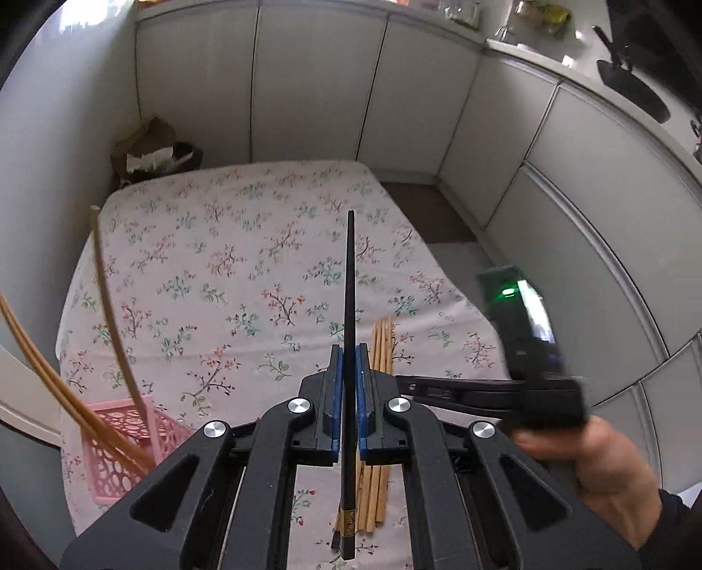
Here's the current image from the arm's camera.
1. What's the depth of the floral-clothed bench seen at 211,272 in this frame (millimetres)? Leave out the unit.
324
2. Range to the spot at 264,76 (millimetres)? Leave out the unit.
617
